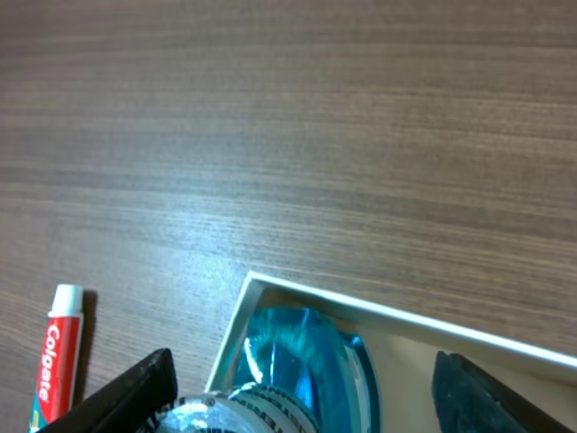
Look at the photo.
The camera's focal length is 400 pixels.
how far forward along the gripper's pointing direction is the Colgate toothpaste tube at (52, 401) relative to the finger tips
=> The Colgate toothpaste tube at (52, 401) is 11.1 centimetres ahead.
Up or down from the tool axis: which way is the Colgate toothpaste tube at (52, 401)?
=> To aim directly at the Colgate toothpaste tube at (52, 401), the end effector must shift, in its own frame, down.
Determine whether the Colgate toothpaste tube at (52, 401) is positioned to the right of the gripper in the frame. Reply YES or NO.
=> NO
